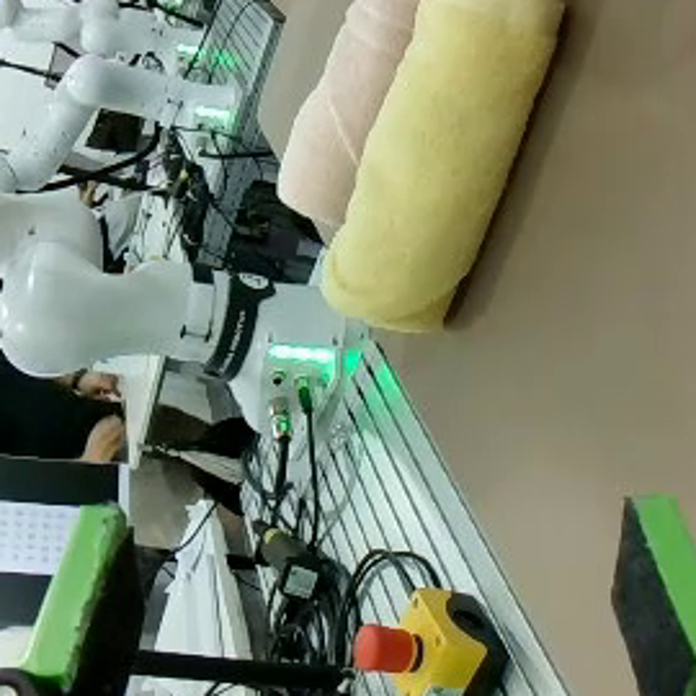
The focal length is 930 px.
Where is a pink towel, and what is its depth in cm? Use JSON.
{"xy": [333, 119], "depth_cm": 65.9}
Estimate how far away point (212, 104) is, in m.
2.293
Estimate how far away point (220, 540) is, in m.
1.306
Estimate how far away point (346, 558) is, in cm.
96.8
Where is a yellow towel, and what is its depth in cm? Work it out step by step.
Pixel: (436, 158)
Endpoints: (378, 119), (508, 169)
Size in the image = sqrt((508 - 378)^2 + (169 - 119)^2) = 139 px
Actual size ≈ 7.9 cm
Depth = focal length * actual size / size in the image = 930 * 7.9 / 139 = 52.9 cm
